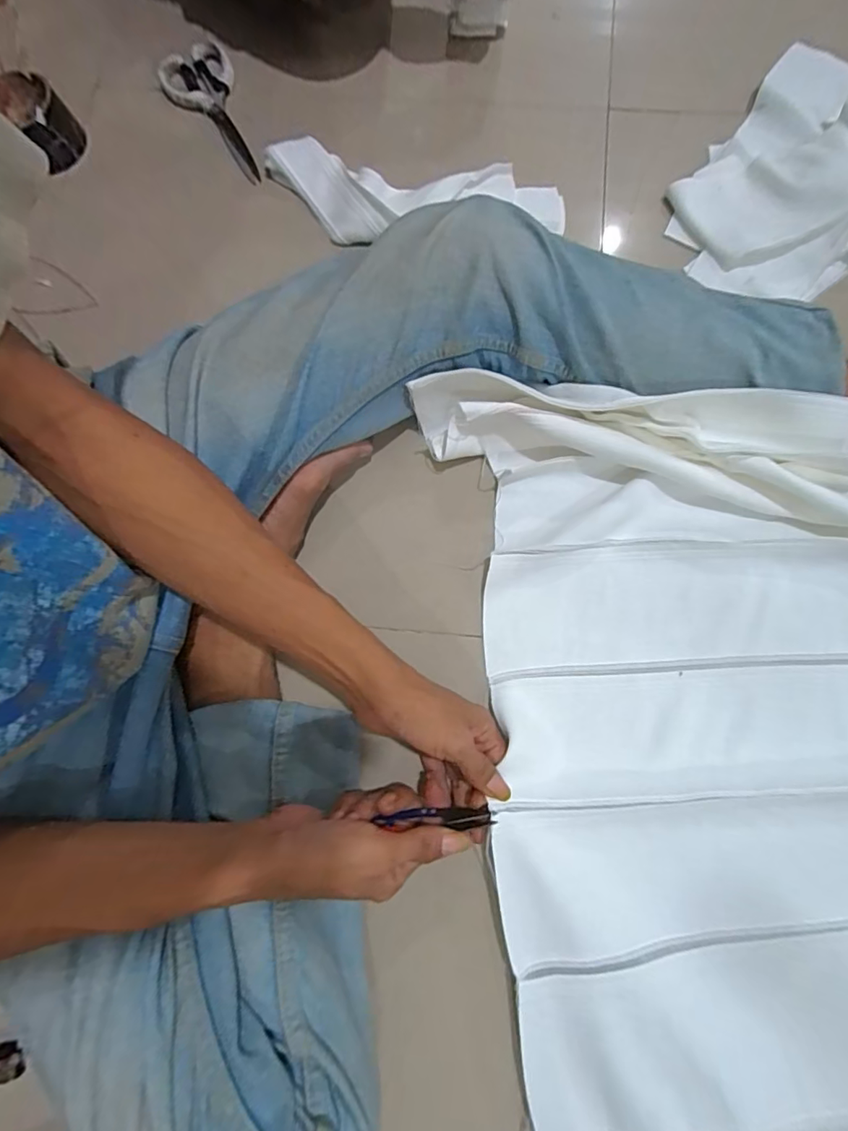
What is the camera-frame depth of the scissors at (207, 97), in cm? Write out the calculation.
Edges: (213, 41), (252, 183)
Real size across the line of sight ≈ 16.6 cm
Apparent size = √((252 − 213)² + (183 − 41)²) = 147 px
Focal length ≈ 510 px
Distance = focal length × real size / apparent size = 510 × 16.6 / 147 = 57.6 cm
